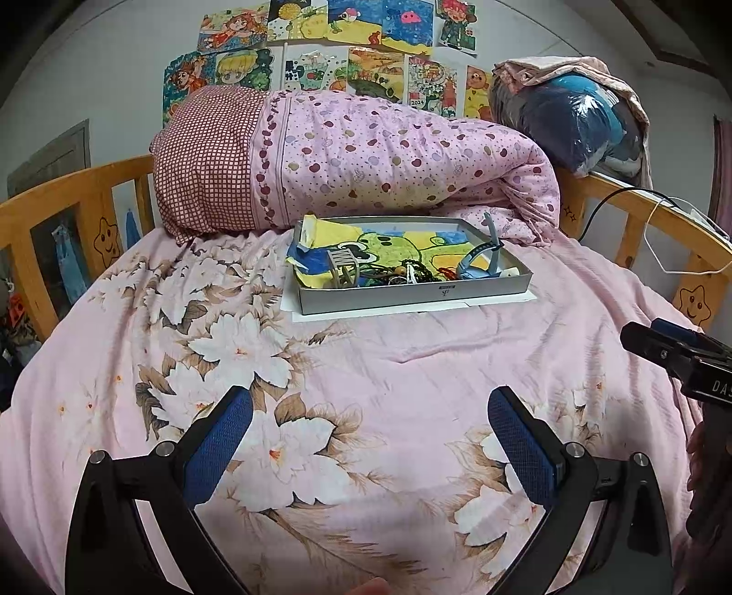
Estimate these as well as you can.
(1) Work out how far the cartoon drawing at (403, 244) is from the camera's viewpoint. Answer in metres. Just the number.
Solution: 0.504
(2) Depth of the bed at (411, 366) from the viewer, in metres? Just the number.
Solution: 0.264
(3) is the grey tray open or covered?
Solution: open on top
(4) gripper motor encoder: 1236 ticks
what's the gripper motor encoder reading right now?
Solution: the gripper motor encoder reads 1236 ticks.
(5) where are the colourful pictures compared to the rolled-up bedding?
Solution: they're stuck on the wall above and behind the bedding.
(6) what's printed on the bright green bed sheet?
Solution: the sheet is actually pink, and it has big white flowers with brown leaves on it.
